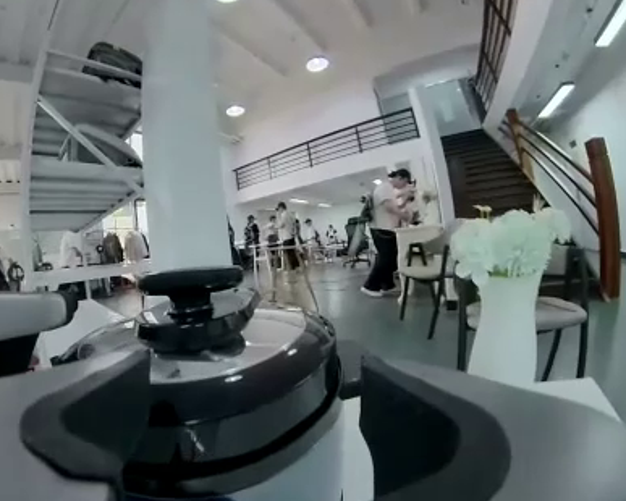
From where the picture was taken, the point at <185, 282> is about 18 cm away.
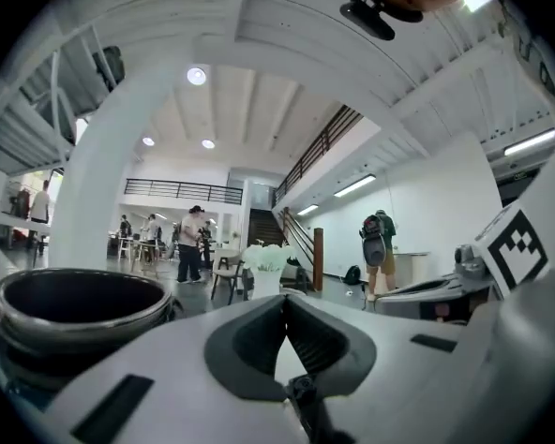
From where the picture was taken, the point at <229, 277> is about 166 cm away.
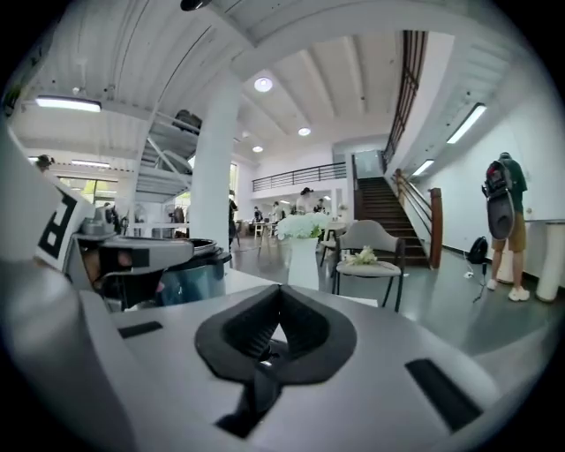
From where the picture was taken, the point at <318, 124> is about 577 cm away.
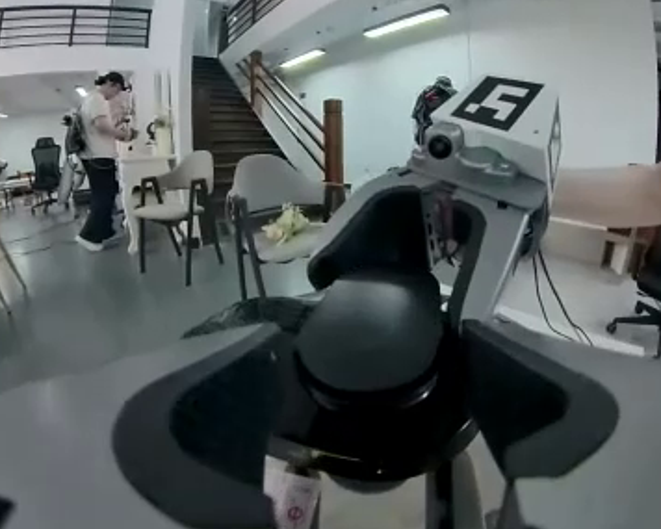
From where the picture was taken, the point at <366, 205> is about 18 cm away.
